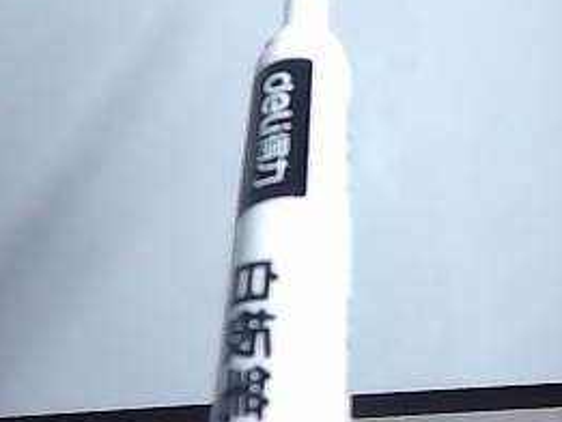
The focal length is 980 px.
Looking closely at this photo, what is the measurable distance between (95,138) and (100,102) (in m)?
0.019

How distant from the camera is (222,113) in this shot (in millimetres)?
389

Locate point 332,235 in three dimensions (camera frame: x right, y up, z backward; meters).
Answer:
(0.006, -0.003, -0.121)

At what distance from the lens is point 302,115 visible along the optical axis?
13.4 cm

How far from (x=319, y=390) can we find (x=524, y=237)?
13.22 inches

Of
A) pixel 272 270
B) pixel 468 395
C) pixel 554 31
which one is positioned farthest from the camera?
pixel 468 395

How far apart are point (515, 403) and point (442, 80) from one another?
0.644 ft

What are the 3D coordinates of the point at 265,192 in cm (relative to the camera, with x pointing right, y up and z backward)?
(-0.2, 0.2, -12.4)

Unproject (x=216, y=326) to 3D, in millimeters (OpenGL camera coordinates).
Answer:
(-30, -53, -470)

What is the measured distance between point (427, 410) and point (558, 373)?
6.8cm

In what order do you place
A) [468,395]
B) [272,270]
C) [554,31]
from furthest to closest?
1. [468,395]
2. [554,31]
3. [272,270]

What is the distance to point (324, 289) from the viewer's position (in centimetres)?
11.5

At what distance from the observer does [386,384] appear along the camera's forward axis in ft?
1.616

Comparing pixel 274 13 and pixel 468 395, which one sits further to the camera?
pixel 468 395

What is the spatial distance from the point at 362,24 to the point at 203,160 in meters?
0.091

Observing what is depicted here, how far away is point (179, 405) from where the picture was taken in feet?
1.666

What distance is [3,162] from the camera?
41.2 centimetres

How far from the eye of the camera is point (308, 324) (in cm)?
11.0

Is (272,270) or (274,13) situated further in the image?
(274,13)

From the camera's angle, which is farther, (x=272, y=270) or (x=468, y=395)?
(x=468, y=395)

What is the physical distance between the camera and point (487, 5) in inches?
13.81

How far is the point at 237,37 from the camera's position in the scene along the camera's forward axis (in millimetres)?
366

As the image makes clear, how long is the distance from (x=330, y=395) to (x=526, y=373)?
397 mm
